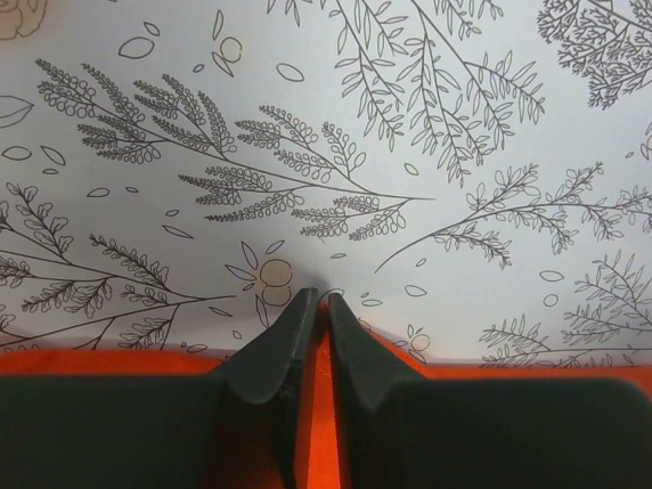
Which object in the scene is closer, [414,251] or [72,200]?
[72,200]

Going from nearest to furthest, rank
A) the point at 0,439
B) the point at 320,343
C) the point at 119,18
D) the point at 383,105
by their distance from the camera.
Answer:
1. the point at 0,439
2. the point at 119,18
3. the point at 383,105
4. the point at 320,343

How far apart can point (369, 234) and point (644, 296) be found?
0.418 ft

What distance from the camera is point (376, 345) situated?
0.10 m

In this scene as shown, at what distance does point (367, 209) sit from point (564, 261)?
0.272 ft

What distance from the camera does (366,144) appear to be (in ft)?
0.44

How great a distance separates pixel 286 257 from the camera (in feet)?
0.47

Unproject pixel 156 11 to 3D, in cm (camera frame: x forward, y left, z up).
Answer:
(11.0, 4.2, 5.8)

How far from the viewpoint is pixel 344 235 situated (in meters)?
0.14

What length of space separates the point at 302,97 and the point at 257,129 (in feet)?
0.05

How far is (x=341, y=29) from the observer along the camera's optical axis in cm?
12.0

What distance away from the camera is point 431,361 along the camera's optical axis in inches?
6.85

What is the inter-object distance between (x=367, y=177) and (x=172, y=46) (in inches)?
2.56

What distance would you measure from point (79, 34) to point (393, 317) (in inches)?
5.00

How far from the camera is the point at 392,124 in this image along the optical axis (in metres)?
0.13

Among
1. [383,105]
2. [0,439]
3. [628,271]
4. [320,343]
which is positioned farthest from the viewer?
[628,271]

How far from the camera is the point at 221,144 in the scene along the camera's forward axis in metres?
0.13

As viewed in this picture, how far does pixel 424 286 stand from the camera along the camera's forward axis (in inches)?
6.26

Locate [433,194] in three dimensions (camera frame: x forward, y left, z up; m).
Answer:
(0.146, -0.035, 0.016)

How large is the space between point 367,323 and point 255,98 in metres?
0.09

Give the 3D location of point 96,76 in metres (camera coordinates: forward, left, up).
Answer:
(0.112, 0.058, 0.043)

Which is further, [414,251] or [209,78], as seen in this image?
[414,251]
